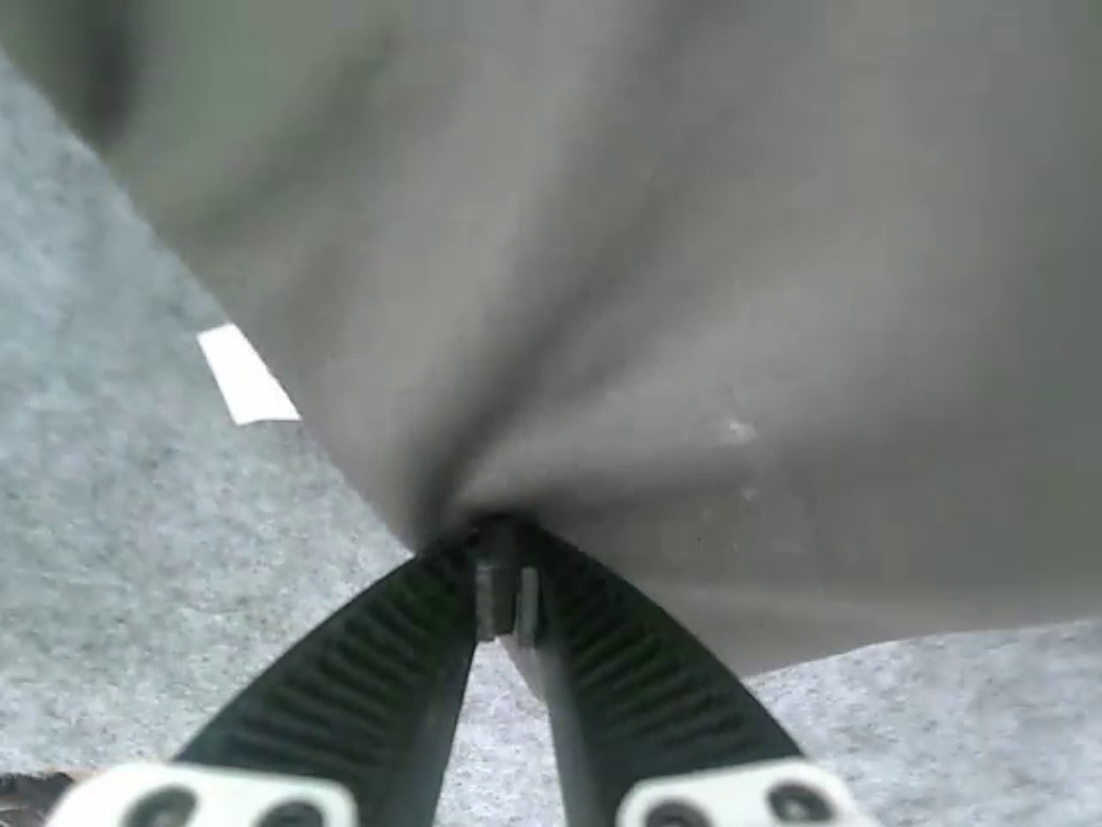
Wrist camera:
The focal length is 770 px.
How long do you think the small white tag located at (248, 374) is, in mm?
18 mm
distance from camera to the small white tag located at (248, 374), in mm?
124 mm
